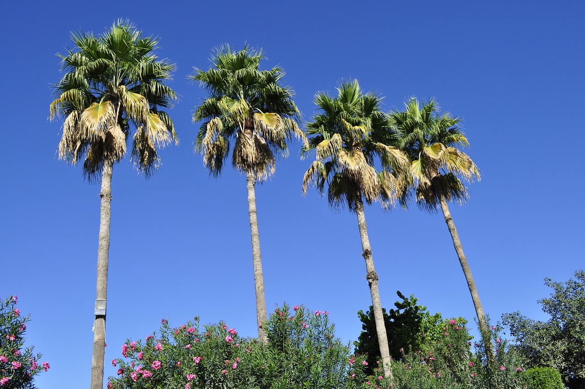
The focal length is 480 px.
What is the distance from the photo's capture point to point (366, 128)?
17.4m

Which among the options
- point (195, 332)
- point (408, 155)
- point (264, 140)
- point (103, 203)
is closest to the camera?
point (195, 332)

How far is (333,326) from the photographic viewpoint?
10734 millimetres

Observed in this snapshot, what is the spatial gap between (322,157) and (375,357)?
9.18 meters

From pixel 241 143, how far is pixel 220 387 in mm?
8356

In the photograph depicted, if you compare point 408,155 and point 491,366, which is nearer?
point 491,366

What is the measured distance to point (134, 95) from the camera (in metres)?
13.6

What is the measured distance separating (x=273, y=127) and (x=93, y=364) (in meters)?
8.80

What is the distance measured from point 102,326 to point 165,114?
666 cm

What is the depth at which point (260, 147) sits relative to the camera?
16.0 m

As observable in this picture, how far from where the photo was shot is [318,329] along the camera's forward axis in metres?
10.7

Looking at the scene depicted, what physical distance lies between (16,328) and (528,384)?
1292cm

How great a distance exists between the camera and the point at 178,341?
10008mm

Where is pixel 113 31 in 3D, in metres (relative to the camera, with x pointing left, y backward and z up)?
(4.99, -13.49, 4.53)

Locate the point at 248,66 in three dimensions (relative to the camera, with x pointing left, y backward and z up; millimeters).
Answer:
(1504, -16516, 4373)

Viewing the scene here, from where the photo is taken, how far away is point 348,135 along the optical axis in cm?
1750

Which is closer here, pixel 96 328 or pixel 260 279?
pixel 96 328

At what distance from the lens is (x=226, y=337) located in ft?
33.2

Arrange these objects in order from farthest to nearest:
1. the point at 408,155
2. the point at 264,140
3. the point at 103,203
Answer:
the point at 408,155, the point at 264,140, the point at 103,203

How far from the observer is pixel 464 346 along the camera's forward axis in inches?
504

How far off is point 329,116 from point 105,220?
9.08 metres

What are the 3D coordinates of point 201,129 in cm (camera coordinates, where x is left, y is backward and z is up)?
(313, -1670, 223)
